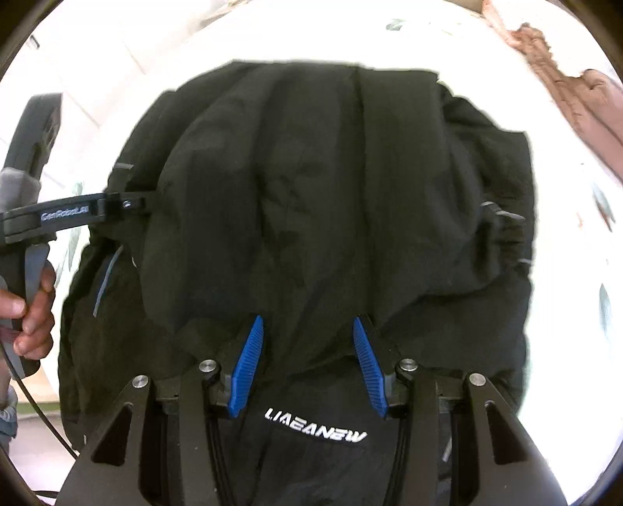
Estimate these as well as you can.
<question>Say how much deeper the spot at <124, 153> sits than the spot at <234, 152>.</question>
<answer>2.4 centimeters</answer>
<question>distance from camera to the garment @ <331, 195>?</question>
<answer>14.1 centimeters</answer>
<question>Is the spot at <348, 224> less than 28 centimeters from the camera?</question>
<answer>Yes</answer>
